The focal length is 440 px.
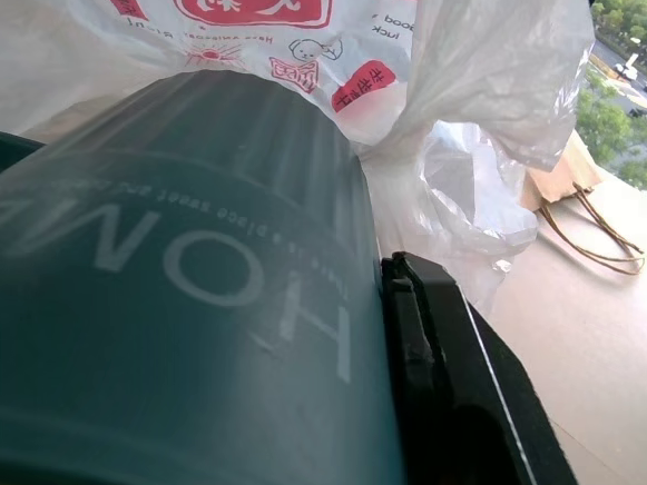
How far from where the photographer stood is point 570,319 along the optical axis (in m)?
0.294

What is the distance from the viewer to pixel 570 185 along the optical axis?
1.259ft

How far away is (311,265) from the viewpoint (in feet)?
0.204

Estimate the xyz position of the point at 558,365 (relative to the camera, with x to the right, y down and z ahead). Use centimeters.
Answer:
(14.2, 7.4, 26.2)

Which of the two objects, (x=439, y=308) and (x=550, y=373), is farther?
(x=550, y=373)

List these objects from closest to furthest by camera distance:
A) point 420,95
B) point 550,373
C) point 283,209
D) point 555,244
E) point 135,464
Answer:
point 135,464
point 283,209
point 420,95
point 550,373
point 555,244

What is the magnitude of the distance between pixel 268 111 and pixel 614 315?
0.321 m

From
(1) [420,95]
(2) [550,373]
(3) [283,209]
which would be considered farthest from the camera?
(2) [550,373]

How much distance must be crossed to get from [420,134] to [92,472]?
3.81 inches

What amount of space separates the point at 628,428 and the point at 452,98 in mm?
241

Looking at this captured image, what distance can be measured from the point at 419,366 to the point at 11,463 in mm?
48

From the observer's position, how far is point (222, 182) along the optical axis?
64 millimetres

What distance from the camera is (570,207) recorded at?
38.9cm

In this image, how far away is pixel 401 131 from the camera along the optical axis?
0.110 meters

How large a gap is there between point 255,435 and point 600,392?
0.905ft

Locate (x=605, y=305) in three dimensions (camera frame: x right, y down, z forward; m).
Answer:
(0.206, 0.046, 0.315)

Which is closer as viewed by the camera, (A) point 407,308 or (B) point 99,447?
(B) point 99,447

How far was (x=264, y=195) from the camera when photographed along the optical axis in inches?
2.60

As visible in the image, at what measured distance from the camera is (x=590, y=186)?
1.310 ft

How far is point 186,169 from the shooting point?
6.4cm

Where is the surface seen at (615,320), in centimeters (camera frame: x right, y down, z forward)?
(20.7, 5.6, 30.6)

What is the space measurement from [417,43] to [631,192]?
0.451 meters
